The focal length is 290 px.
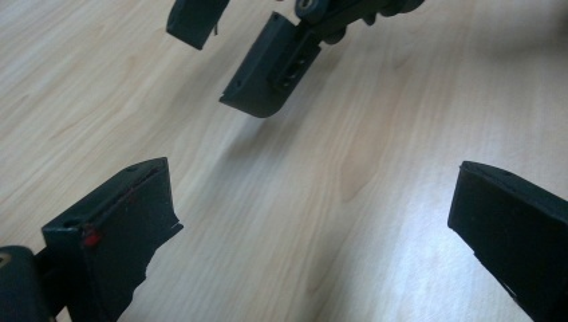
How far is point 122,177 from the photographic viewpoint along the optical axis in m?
0.071

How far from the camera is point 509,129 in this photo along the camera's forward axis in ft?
0.674

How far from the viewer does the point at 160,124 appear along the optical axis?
8.94 inches

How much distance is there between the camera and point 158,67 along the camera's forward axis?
259 mm

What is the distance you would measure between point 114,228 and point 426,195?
0.178 m

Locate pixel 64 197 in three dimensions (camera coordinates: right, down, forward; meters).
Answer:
(-0.152, 0.025, 0.201)

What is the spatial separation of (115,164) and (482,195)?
0.222 metres

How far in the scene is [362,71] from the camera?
0.240 m

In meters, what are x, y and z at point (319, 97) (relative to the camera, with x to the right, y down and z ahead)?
(0.028, -0.051, 0.230)

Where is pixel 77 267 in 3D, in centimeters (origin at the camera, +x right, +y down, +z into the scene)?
(-3.9, 2.0, 5.4)

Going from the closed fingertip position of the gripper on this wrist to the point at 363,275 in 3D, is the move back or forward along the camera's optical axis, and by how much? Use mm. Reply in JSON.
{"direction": "forward", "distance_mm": 51}

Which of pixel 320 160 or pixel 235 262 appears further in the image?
pixel 320 160

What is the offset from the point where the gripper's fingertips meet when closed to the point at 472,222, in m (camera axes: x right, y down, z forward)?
(0.044, 0.010, -0.031)

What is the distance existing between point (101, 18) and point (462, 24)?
35.6cm

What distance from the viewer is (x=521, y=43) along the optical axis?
0.246 m

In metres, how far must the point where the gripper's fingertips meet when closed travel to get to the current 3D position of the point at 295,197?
0.079

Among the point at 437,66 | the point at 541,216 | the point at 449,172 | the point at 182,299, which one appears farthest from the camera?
the point at 437,66

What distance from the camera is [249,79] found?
0.361 feet

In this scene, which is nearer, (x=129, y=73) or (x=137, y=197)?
(x=137, y=197)

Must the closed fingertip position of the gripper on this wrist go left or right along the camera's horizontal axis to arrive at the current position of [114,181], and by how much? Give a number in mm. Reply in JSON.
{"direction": "left", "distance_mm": 50}

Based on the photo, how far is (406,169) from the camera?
0.640ft

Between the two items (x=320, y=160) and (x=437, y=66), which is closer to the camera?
(x=320, y=160)

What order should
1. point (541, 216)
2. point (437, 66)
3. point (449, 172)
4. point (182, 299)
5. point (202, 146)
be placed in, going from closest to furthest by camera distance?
point (541, 216)
point (182, 299)
point (449, 172)
point (202, 146)
point (437, 66)

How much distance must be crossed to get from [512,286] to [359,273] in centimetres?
10.0

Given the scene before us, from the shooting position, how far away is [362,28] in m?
0.266

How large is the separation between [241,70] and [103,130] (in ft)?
0.560
